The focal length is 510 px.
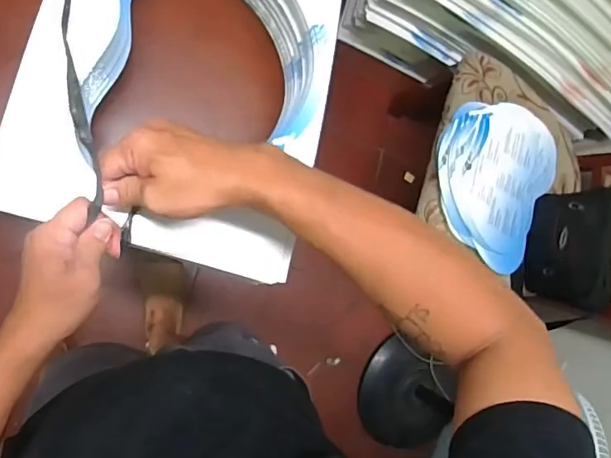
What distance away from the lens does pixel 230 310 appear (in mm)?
1399

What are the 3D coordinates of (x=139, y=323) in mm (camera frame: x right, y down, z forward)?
(-409, 237, 1195)

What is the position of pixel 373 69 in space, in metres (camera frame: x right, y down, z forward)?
(0.225, -0.463, 1.457)

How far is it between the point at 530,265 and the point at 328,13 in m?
0.76

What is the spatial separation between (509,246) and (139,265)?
0.88 m

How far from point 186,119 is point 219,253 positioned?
0.670 feet

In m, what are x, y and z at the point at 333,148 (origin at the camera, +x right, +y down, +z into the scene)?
(0.096, -0.248, 1.591)

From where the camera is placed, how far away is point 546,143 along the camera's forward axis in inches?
42.02

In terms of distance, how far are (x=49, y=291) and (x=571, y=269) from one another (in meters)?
0.92

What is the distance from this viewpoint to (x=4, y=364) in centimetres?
31.0

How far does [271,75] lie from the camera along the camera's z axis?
0.60 metres

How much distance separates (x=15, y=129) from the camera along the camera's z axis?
0.39 m

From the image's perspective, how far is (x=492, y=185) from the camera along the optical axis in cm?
99.6

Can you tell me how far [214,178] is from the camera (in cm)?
34.5

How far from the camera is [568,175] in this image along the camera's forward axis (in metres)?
1.12

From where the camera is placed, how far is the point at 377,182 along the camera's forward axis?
145.2 cm
